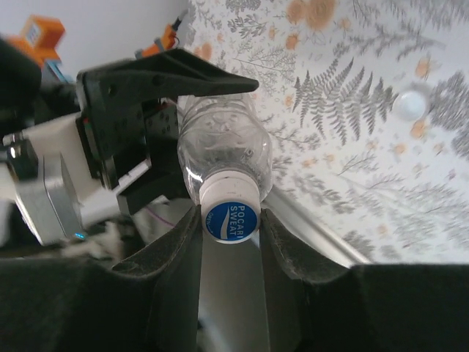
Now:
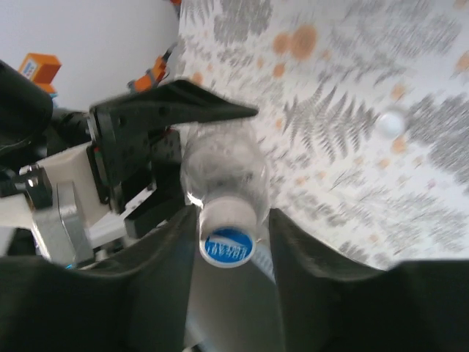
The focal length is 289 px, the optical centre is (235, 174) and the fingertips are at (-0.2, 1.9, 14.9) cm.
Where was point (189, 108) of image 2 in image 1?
[185, 80]
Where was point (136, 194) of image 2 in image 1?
[130, 170]
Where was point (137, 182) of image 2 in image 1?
[130, 157]
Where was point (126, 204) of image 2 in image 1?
[119, 179]
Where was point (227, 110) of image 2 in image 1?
[227, 82]
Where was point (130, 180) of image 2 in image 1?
[123, 154]
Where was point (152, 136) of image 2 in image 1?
[147, 109]
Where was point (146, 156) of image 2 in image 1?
[140, 130]
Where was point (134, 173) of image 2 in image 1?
[127, 147]
